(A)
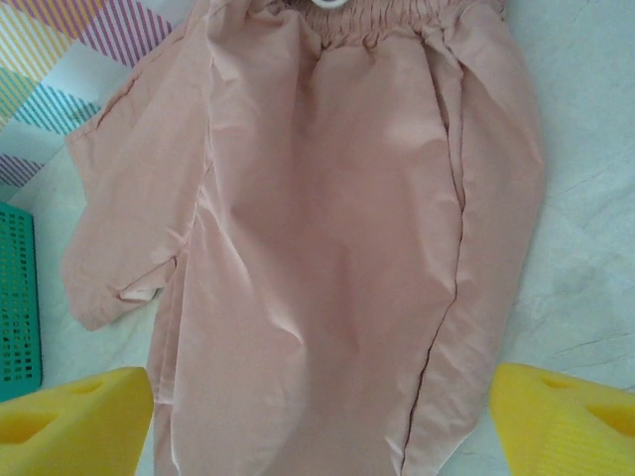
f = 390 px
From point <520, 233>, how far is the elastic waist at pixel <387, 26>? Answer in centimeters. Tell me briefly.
17.8 centimeters or so.

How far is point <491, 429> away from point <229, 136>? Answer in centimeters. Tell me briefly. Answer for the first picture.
Just about 24.7 centimeters.

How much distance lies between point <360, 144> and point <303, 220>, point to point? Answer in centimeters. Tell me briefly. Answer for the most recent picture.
~7.1 centimeters

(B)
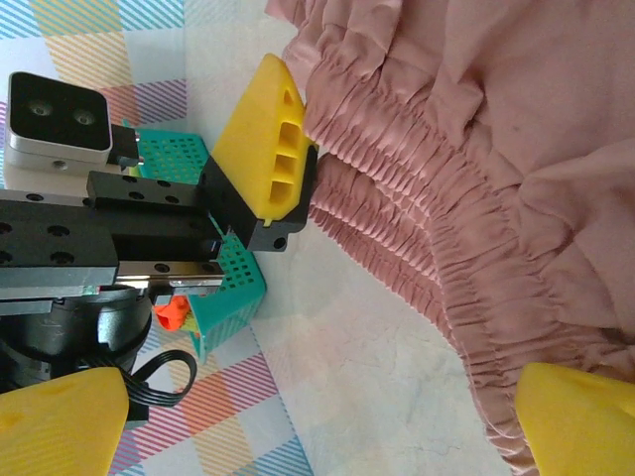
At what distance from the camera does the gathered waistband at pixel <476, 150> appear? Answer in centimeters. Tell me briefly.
It's 12.9 centimeters away.

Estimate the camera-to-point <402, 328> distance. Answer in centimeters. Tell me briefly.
It's roughly 26.8 centimeters from the lens.

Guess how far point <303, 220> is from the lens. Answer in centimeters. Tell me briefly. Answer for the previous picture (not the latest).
Its depth is about 28.4 centimeters.

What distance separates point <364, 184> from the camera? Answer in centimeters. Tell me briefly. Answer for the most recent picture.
It's about 16.6 centimeters away.

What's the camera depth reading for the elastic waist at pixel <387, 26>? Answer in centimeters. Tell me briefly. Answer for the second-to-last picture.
About 28.7 centimeters from the camera.

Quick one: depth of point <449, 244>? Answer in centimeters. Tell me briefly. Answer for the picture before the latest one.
That's 24.8 centimeters.

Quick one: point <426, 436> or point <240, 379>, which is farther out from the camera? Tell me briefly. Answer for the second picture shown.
I think point <240, 379>.

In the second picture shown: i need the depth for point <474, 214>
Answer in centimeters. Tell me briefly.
Around 12.7 centimeters.

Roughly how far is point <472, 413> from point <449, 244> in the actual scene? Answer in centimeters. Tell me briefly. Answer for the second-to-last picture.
My estimate is 10.7 centimeters.

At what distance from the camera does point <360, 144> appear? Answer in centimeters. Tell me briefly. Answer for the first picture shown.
Roughly 29.0 centimeters.

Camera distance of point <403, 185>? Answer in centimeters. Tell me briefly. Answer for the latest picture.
That's 14.6 centimeters.

